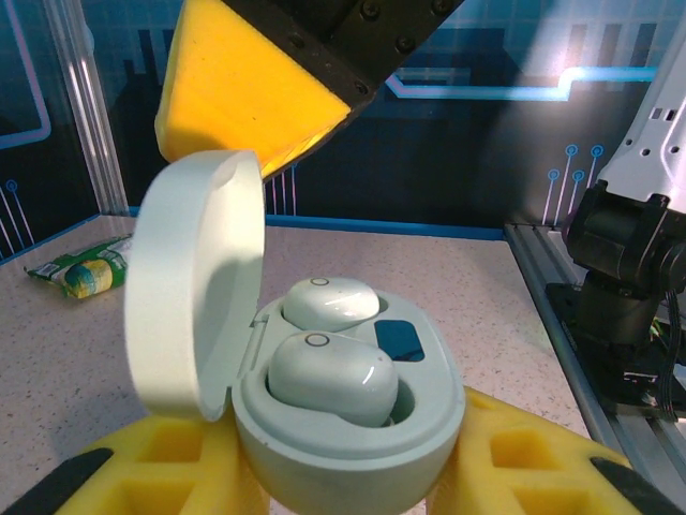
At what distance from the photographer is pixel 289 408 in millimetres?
61

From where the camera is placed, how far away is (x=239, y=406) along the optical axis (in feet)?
0.212

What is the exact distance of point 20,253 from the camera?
634 mm

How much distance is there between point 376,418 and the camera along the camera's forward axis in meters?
0.062

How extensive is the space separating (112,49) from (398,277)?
61.1 cm

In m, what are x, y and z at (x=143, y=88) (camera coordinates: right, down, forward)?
(-0.344, -0.289, 0.712)

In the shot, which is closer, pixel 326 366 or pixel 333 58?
pixel 326 366

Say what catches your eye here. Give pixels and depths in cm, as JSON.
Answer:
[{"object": "pale green charging case", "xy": [354, 440], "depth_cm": 5.6}]

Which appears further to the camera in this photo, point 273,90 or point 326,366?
point 273,90

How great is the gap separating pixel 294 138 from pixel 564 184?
65.9 cm

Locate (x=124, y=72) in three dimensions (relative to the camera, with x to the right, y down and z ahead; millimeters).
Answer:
(-372, -315, 706)

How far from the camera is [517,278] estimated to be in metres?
0.532

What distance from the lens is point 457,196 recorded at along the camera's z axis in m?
0.698

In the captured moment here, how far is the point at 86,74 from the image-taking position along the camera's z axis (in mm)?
701

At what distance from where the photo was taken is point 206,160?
0.205 ft

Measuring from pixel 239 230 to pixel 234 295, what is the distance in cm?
1.4

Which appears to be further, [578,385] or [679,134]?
[578,385]

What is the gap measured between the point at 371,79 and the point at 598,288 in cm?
33.7
